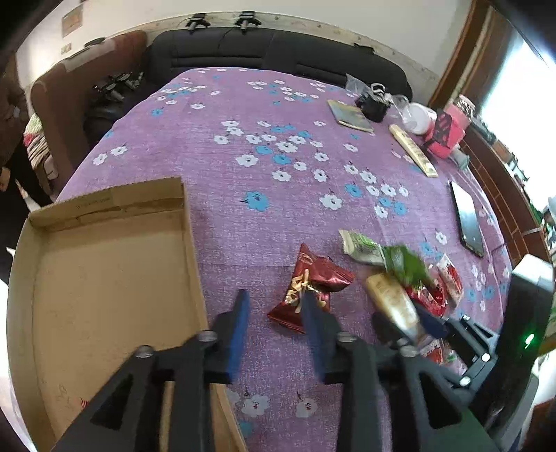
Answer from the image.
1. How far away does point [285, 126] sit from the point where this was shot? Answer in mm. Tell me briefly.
Along the camera's viewing axis, point [285, 126] is 306 mm out.
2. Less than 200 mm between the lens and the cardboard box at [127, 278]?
Yep.
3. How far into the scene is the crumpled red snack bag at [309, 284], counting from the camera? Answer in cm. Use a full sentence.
The distance from the camera to the crumpled red snack bag at [309, 284] is 15.7 cm.
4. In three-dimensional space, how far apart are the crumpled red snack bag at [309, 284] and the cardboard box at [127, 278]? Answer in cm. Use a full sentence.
The actual distance between the crumpled red snack bag at [309, 284] and the cardboard box at [127, 278] is close to 15.3 cm.
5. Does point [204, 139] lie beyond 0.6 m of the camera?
Nope.
